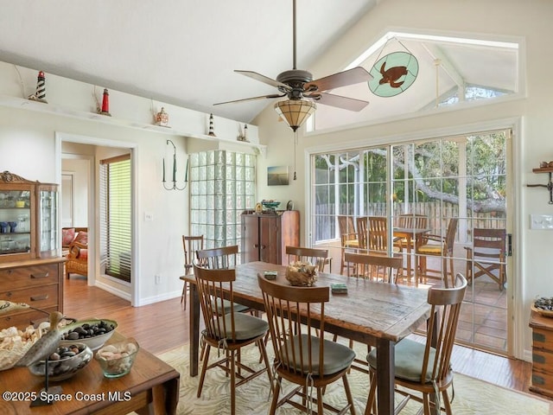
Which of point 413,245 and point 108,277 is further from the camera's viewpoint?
point 108,277

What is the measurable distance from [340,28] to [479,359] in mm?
3988

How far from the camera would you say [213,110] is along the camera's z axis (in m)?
4.90

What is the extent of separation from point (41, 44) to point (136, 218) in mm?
2222

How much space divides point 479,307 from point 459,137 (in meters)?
1.73

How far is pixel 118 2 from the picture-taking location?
300 centimetres

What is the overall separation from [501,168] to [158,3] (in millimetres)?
3629

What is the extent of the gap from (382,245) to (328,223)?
2.63ft

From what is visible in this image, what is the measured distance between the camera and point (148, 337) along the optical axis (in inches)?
138

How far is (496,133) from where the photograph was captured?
319 cm

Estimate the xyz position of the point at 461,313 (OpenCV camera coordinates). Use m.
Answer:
(1.98, 1.13, 3.52)

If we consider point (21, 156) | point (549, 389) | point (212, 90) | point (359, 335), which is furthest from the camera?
point (212, 90)

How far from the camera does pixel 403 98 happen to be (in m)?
3.80

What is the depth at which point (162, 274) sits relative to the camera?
4.85m

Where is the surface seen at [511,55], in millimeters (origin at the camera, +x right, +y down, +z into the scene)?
(2265, -1464, 3182)

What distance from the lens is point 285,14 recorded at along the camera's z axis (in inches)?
144

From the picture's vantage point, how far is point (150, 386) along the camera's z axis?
4.33 ft

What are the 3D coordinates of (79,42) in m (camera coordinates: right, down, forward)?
(-1.92, -1.61, 3.23)

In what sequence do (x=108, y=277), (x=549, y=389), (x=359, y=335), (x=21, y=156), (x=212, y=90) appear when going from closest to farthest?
(x=359, y=335) < (x=549, y=389) < (x=21, y=156) < (x=212, y=90) < (x=108, y=277)

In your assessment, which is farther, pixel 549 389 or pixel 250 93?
pixel 250 93

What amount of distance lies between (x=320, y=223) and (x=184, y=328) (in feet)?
7.21

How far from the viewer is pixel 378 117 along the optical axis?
13.0ft

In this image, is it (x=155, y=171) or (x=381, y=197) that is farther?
(x=155, y=171)
